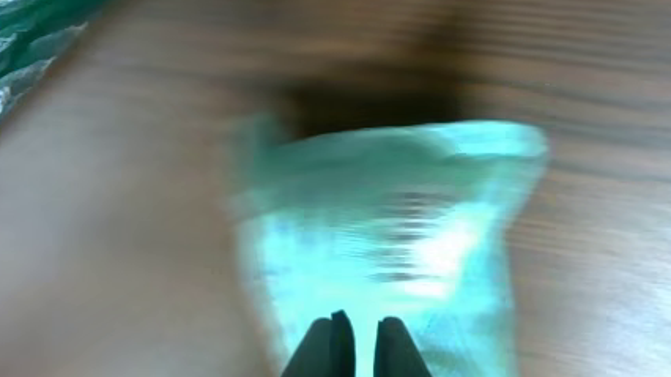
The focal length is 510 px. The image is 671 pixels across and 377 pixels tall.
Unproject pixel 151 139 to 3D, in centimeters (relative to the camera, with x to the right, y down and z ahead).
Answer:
(-6.2, -1.7, 17.5)

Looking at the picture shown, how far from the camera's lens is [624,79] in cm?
11.8

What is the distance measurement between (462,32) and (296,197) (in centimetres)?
6.5

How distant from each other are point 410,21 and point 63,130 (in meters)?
0.133

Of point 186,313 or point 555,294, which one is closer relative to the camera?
point 555,294

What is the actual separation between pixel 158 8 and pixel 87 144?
0.211 feet

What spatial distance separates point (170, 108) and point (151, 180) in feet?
0.107

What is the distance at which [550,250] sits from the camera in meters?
0.149

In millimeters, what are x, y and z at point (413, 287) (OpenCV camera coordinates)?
(23, 29, 150)

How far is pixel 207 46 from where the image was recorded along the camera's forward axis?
15.0cm

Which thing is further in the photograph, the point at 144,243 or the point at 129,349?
the point at 129,349

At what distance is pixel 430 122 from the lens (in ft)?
0.456

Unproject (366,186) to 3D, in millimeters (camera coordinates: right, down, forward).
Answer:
(9, -1, 142)

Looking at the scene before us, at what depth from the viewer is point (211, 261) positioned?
0.645ft

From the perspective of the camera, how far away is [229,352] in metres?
0.224

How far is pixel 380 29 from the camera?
5.14 inches

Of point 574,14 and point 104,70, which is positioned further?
point 104,70

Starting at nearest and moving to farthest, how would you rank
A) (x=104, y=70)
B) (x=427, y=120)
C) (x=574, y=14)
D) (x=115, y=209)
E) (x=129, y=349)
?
(x=574, y=14)
(x=427, y=120)
(x=104, y=70)
(x=115, y=209)
(x=129, y=349)

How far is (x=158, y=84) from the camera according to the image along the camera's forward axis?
162 millimetres

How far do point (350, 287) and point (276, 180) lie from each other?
0.039 m

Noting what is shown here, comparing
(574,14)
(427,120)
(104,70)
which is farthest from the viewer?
(104,70)

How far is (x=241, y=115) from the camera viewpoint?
15.8 cm

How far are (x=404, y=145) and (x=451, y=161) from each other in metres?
0.013
